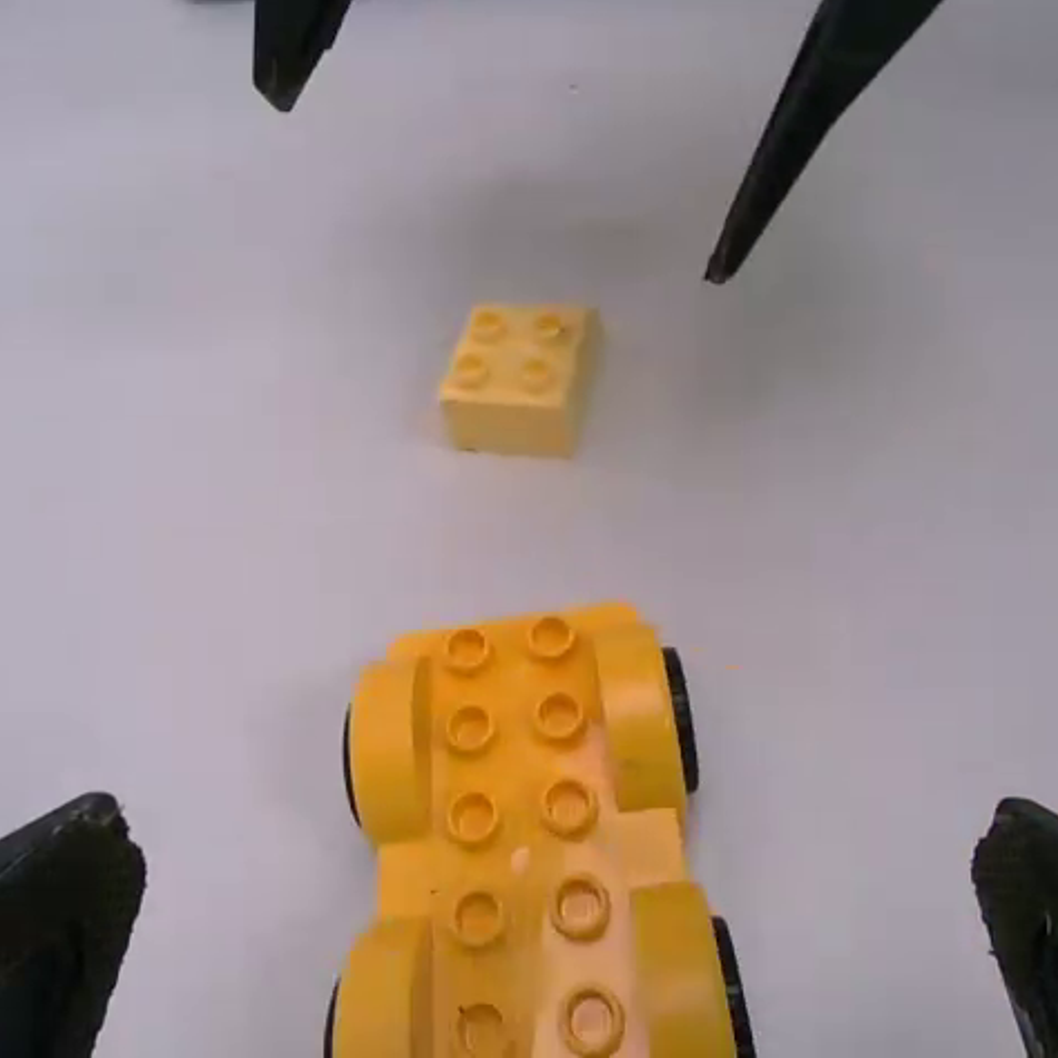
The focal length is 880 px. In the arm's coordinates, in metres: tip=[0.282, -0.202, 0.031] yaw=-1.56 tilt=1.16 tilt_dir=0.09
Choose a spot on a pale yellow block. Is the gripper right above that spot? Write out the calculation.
Pale yellow block: pixel (521, 367)
Going straight down, the gripper lands at: (615, 958)
Error right in the image ≈ -0.014 m
Error up in the image ≈ 0.131 m
Image right, in the arm's axes = (cos(yaw), sin(yaw)) = (cos(-1.56), sin(-1.56)) = (0.011, -1.000)
Image up, in the arm's axes = (-sin(yaw), cos(yaw)) = (1.000, 0.011)
Move = error right * image right + error up * image up = -0.014 * (0.011, -1.000) + 0.131 * (1.000, 0.011) = (0.131, 0.015) m
Goal = tip + move = (0.282, -0.202) + (0.131, 0.015) = (0.413, -0.187) m
Length of the move = sqrt(0.131^2 + 0.015^2) = 0.132 m
Lined up (within 0.02 m)? 0.132 >= 0.02, so no
